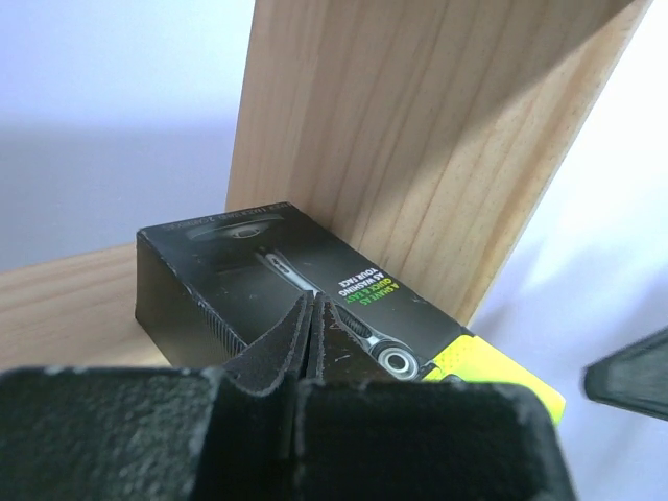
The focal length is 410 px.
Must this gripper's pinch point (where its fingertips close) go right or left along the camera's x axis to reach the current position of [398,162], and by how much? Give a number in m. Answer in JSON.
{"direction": "right", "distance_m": 0.040}

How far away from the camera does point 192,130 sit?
0.460 m

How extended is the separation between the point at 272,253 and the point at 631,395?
0.164m

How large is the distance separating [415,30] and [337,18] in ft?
0.158

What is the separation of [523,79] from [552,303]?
10.87 inches

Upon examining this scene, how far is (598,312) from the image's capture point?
361mm

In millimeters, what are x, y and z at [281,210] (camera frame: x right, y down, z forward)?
(-32, -26, 253)

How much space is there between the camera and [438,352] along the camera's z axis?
17.4 cm

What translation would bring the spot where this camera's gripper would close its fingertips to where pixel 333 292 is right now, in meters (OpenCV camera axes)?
(0.006, 0.001, 0.045)

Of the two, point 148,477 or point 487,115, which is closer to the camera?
point 148,477

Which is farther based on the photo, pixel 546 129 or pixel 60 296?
pixel 60 296

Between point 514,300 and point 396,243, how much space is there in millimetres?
233

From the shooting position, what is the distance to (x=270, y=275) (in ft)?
0.641

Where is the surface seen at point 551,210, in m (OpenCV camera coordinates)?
(0.195, -0.038, 0.361)

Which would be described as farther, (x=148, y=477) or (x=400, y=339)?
(x=400, y=339)

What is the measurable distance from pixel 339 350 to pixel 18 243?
41.2 centimetres

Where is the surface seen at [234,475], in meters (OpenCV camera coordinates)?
(-0.010, 0.023, 0.043)

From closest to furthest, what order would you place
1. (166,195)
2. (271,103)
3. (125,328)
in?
1. (125,328)
2. (271,103)
3. (166,195)

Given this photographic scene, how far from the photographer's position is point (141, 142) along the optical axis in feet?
1.377

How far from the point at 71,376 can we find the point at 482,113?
7.34 inches

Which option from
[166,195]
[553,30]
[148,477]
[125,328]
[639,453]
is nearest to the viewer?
[148,477]

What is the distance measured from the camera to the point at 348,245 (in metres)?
0.235

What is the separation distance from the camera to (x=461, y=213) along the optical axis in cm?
19.9

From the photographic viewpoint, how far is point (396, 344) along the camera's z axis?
6.77 inches

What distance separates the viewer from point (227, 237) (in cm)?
21.4

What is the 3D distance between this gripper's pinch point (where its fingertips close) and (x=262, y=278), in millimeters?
51

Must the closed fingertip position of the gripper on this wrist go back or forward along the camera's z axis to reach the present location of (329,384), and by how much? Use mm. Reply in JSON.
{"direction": "back", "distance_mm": 116}
